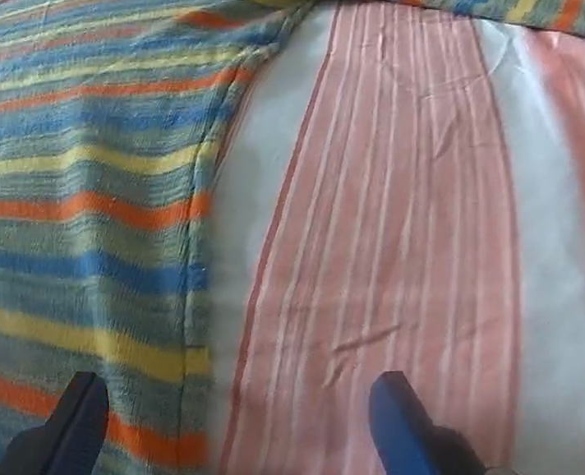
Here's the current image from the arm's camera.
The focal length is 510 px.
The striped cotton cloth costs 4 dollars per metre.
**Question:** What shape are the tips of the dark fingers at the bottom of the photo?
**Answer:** The fingertips look rounded and blunt.

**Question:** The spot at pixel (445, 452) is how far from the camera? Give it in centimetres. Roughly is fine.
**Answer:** 8 cm.

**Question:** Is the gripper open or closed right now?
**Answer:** The gripper is open, with its two fingers spread well apart.

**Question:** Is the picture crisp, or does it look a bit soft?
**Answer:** It looks a bit soft, with fine details slightly blurred.

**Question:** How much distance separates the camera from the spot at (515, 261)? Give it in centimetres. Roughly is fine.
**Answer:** 15 cm.

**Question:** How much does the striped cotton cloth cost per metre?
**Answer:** It costs 4 dollars per metre.

